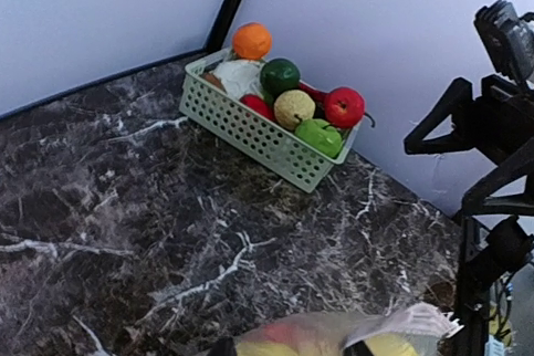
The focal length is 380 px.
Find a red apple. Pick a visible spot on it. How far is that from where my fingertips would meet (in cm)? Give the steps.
Where the fingertips would meet: at (289, 352), depth: about 9.2 cm
Red apple: at (345, 105), depth: about 65.9 cm
Forward = object depth - fingertip depth = 65.9 - 9.2 = 56.7 cm
Right of the fingertips: about 11.3 cm
Down from the fingertips: about -13.6 cm
Straight-line distance = sqrt(forward^2 + right^2 + down^2) = sqrt(56.7^2 + 11.3^2 + (-13.6)^2) = 59.4 cm
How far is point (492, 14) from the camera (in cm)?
20.6
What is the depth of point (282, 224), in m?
0.54
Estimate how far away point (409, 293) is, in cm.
53.4
